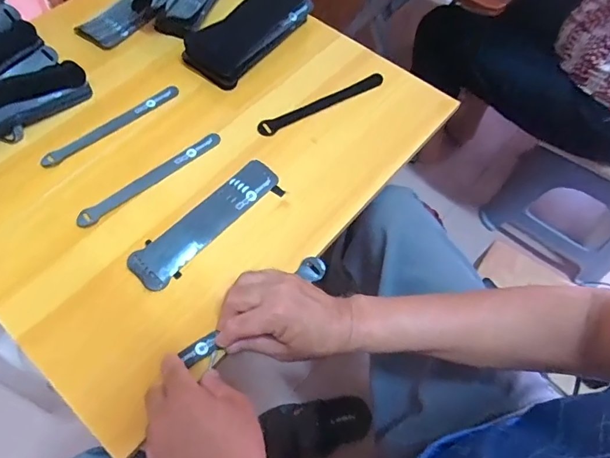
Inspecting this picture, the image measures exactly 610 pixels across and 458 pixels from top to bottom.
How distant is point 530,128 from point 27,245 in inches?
32.77

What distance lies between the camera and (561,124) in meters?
0.763

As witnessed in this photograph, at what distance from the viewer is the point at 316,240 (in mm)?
513

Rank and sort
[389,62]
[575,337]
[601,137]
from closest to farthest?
[575,337], [389,62], [601,137]

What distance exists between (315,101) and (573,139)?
506 millimetres

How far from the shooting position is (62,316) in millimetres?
429

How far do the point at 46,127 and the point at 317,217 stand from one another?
0.377m

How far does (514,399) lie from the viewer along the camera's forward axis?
1.545ft

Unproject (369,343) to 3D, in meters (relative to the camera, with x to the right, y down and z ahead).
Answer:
(0.061, 0.109, 0.410)

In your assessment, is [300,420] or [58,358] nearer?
[58,358]

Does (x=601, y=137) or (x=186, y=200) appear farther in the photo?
(x=601, y=137)

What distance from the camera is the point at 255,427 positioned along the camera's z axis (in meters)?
0.348

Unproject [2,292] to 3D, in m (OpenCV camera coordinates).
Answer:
(-0.321, 0.068, 0.445)

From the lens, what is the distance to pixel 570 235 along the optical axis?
38.09 inches

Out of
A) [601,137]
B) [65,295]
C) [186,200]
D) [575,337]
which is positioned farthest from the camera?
[601,137]

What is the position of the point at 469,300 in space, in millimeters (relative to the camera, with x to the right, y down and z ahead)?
(158, 69, 418)

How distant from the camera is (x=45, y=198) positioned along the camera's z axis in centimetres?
50.7

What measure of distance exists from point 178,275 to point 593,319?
0.403 m

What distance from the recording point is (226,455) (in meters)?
0.321

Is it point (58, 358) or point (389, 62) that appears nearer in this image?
point (58, 358)

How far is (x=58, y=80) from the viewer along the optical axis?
557 millimetres

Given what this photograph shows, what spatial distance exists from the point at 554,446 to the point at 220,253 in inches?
13.81

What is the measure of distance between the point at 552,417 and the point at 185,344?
0.337 metres
